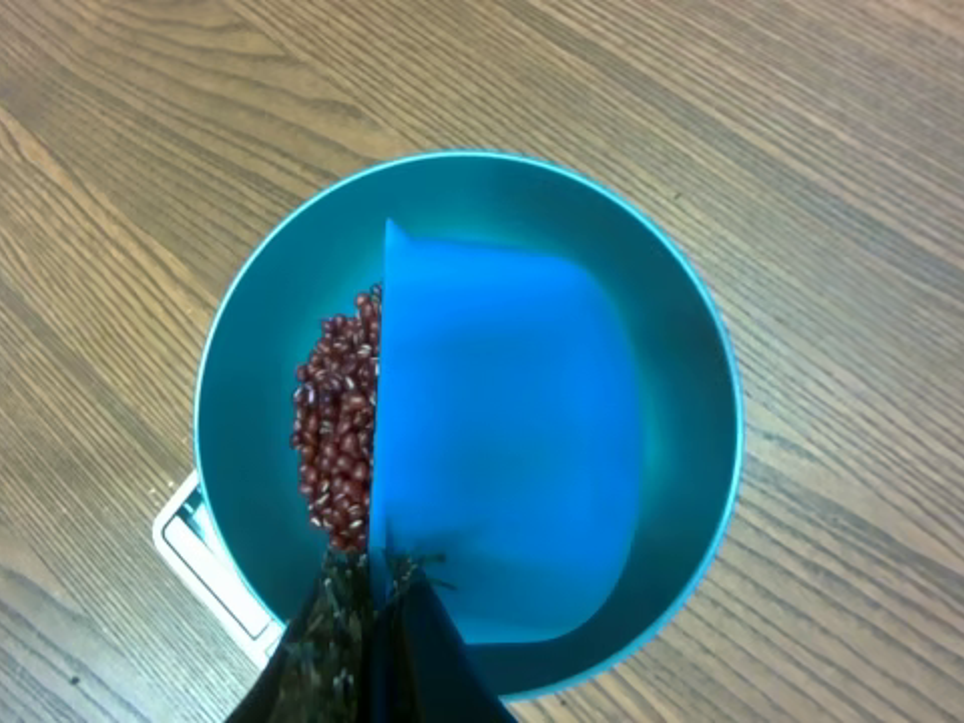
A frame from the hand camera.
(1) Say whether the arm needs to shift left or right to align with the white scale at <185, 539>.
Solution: Relative to my fingers, the white scale at <185, 539> is on my left.
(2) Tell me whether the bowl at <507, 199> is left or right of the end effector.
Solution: Aligning the TCP with the bowl at <507, 199> requires a shift to the right.
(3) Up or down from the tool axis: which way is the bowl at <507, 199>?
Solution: In the end effector's frame, pointing straight at the bowl at <507, 199> requires the gripper to move up.
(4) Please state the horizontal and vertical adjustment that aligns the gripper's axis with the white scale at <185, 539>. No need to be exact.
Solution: The sideways and vertical offset from the gripper's axis to the white scale at <185, 539> is 10 cm to the left and 13 cm down.
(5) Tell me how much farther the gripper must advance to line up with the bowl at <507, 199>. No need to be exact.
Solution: Along the tool axis, the bowl at <507, 199> sits beyond the tool tip by 15 cm.
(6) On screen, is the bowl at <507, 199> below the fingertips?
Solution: No.
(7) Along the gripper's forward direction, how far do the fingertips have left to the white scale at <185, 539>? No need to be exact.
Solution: For the fingertips to be even with the white scale at <185, 539>, the arm must advance 17 cm.
